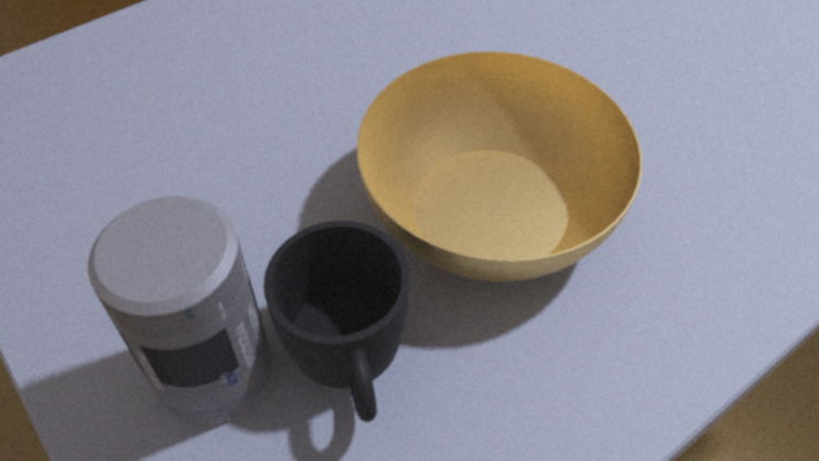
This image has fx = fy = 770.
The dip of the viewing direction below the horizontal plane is 53°.
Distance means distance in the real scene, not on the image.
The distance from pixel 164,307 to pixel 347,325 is 14.2 cm.
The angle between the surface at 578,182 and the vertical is 44°.
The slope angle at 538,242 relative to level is 0°.
